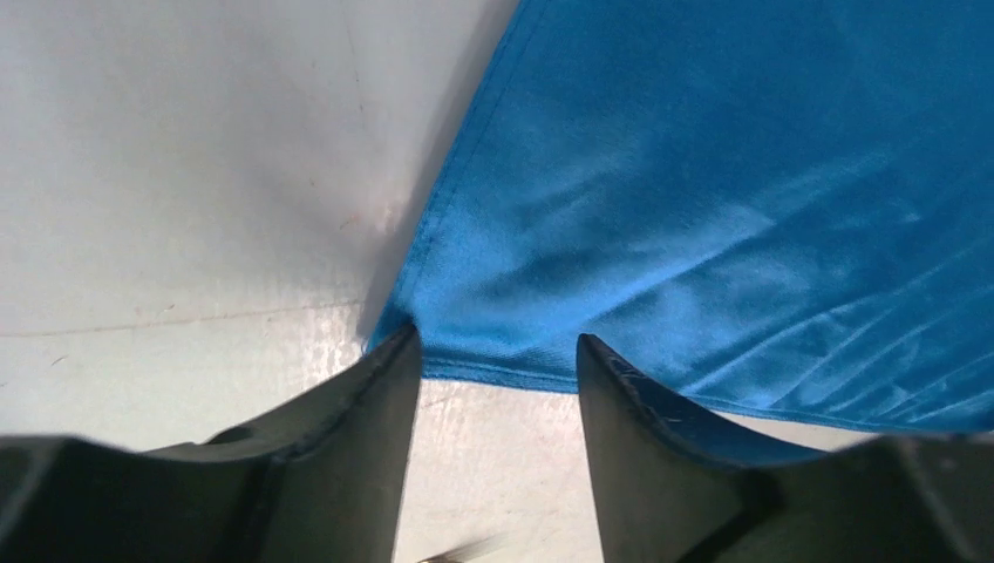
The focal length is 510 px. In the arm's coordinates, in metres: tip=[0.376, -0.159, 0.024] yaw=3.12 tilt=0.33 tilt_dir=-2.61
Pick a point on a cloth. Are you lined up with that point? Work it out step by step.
Cloth: pixel (713, 199)
Going straight down, the gripper lands at: (484, 317)
Error right in the picture ≈ 0.072 m
Error up in the picture ≈ 0.031 m
Picture right, in the arm's axes = (cos(yaw), sin(yaw)) = (cos(3.12), sin(3.12)) = (-1.000, 0.022)
Picture up, in the arm's axes = (-sin(yaw), cos(yaw)) = (-0.022, -1.000)
Move = error right × picture right + error up × picture up = 0.072 × (-1.000, 0.022) + 0.031 × (-0.022, -1.000) = (-0.073, -0.029) m
Goal = tip + move = (0.376, -0.159) + (-0.073, -0.029) = (0.303, -0.188) m
Length of the move = √((-0.073)² + (-0.029)²) = 0.079 m
Lined up (within 0.02 m)? 0.079 ≥ 0.02, so no
